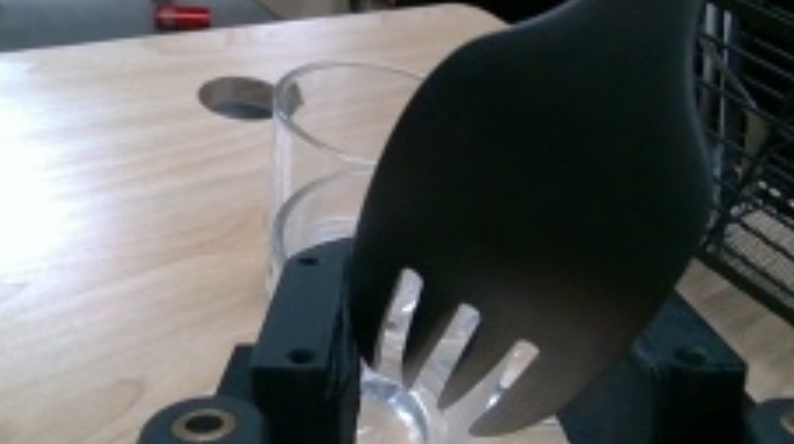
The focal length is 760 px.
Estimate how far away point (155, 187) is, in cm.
34.2
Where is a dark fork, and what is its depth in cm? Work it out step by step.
Position in the image: (536, 204)
Edge pixels: (482, 38), (712, 191)
Span in pixels = sqrt((712 - 482)**2 + (191 - 38)**2) = 276 px
Actual span ~ 2.5 cm
Distance from the camera = focal length * actual span / span in pixels = 760 * 2.5 / 276 = 6.9 cm
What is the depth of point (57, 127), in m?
0.363
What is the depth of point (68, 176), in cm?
33.6
